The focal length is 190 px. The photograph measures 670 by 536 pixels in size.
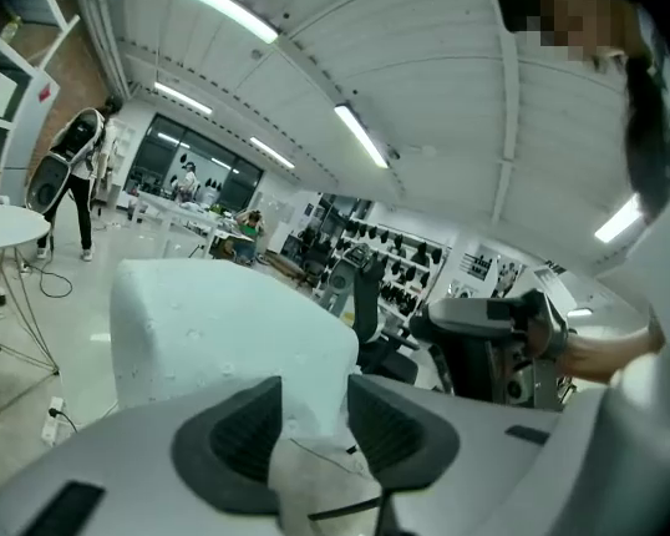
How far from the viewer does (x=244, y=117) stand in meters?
2.936

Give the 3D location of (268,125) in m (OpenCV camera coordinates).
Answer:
(-1.298, -2.998, 3.277)

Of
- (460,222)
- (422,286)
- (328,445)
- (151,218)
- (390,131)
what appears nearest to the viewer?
(328,445)

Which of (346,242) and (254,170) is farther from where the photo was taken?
(254,170)

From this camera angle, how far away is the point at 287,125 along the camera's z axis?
315.6 cm

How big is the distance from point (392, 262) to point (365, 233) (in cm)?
82.6

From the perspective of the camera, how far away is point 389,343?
42.36 inches

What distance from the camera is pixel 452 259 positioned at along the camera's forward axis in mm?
3182

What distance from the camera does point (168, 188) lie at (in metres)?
3.691

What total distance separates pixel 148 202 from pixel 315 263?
355.5cm

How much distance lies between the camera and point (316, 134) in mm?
3165

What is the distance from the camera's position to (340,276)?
218.1 centimetres

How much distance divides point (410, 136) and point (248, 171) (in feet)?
14.672

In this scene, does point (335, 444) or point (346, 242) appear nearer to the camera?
point (335, 444)

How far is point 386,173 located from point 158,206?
3510 millimetres

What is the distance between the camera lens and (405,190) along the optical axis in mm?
3840

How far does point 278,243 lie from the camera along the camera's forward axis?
234.27 inches

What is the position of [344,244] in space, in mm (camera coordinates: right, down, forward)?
(199, -488, 3964)

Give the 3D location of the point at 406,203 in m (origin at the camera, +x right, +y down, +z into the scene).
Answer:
(1.613, -1.449, 4.068)

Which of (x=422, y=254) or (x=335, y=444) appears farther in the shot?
(x=422, y=254)

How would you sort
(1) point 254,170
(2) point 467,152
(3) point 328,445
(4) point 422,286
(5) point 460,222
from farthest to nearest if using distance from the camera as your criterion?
(1) point 254,170 → (5) point 460,222 → (4) point 422,286 → (2) point 467,152 → (3) point 328,445

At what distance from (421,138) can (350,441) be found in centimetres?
332.3

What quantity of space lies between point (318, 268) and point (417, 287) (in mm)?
2377
